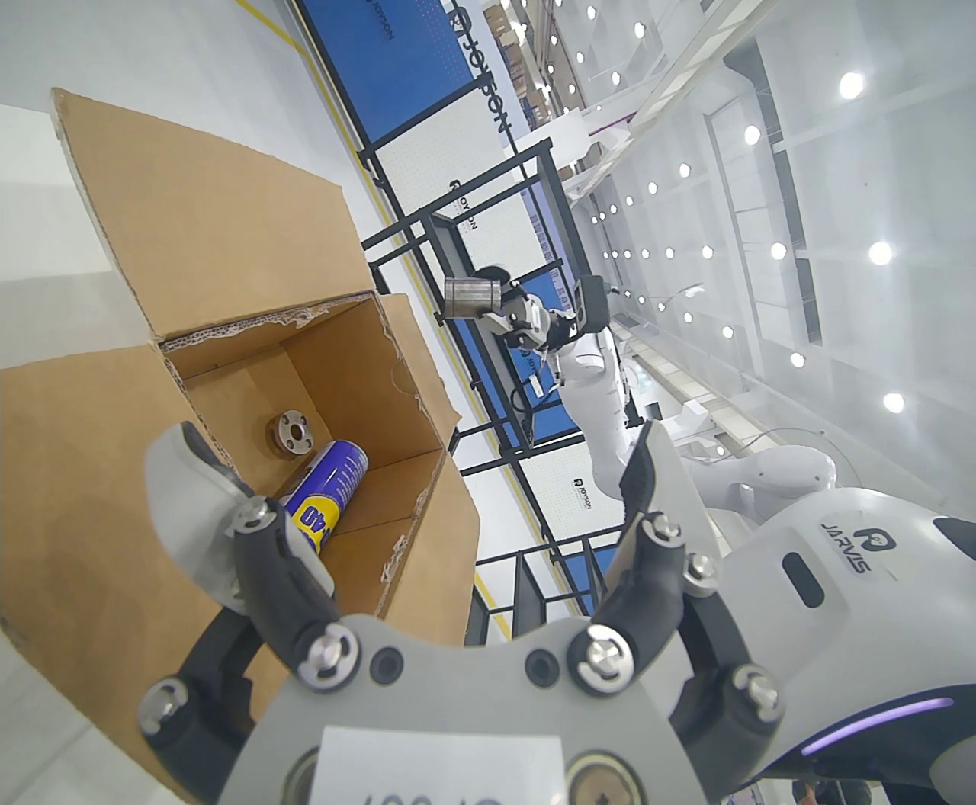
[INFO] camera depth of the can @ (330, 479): 40.0 centimeters
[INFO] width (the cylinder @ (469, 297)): 7.0 centimeters
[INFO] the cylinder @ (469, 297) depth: 45.8 centimeters
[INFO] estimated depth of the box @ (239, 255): 23.2 centimeters
